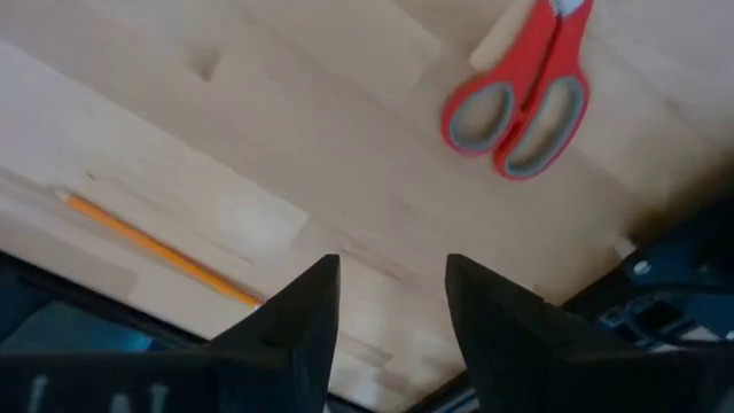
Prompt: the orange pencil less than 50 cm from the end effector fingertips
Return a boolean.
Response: true

